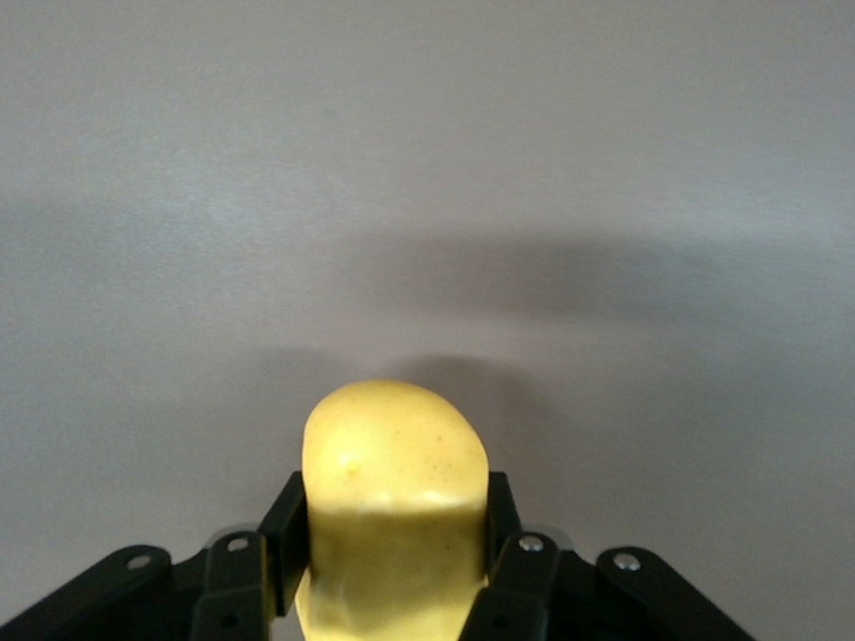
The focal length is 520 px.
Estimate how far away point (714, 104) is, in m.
0.181
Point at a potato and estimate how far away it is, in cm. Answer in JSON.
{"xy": [396, 470], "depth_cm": 12.7}
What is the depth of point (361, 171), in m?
0.186
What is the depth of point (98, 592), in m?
0.100
